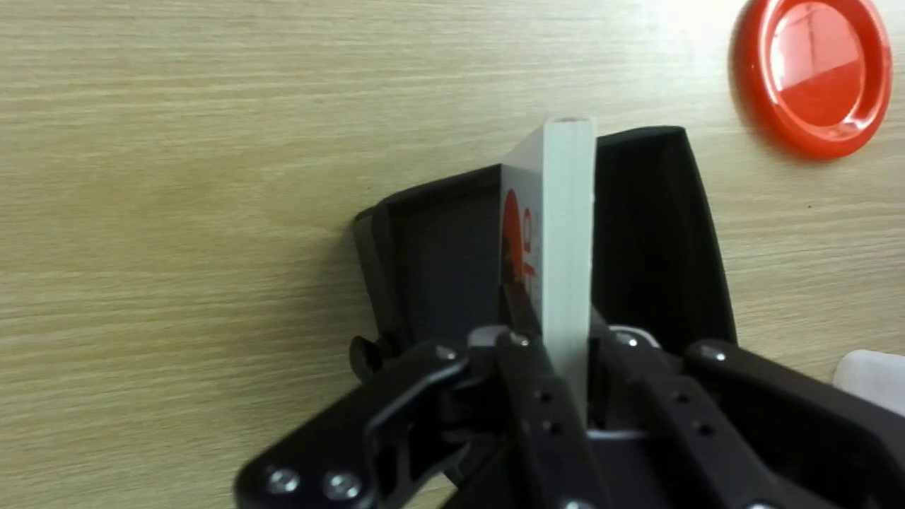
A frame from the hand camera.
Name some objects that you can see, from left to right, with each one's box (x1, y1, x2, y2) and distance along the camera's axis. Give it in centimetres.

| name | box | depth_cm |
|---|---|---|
| black plastic bin | [350, 127, 737, 378] | 27.9 |
| red plastic lid | [736, 0, 892, 159] | 37.5 |
| white plastic object | [833, 350, 905, 416] | 36.2 |

